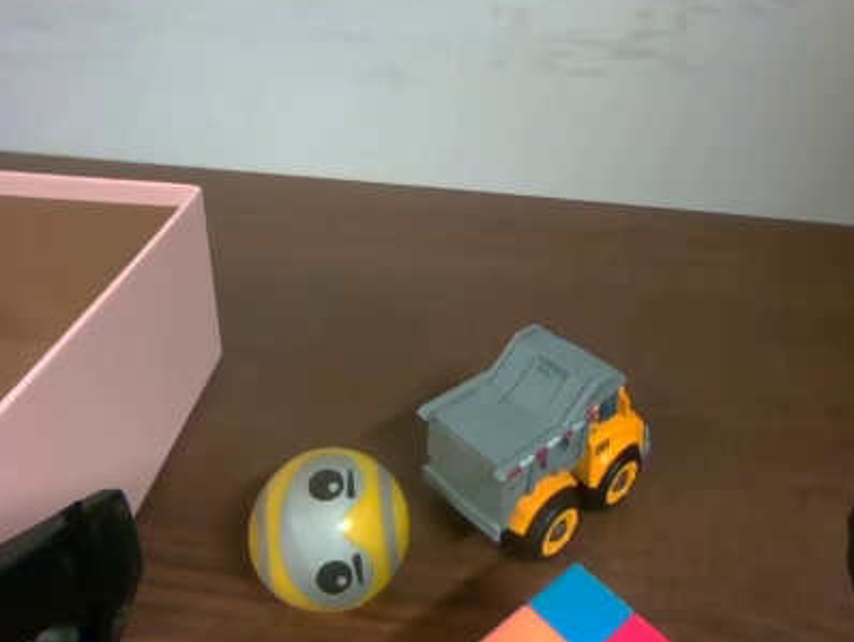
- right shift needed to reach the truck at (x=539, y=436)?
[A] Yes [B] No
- [A]
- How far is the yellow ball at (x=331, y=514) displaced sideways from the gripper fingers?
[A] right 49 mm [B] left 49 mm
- [B]
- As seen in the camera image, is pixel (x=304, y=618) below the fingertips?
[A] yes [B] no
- [A]
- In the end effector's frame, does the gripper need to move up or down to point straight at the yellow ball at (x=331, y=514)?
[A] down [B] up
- [A]
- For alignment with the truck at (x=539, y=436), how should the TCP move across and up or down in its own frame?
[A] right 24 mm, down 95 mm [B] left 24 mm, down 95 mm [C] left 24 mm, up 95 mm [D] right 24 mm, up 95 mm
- [A]
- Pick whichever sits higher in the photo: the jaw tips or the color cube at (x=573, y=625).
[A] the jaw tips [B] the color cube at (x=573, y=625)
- [A]
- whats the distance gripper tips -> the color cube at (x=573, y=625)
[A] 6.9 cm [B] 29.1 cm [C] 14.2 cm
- [C]
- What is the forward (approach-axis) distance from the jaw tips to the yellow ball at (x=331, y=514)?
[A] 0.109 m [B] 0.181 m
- [A]
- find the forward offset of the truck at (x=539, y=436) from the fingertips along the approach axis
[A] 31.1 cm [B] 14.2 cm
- [B]
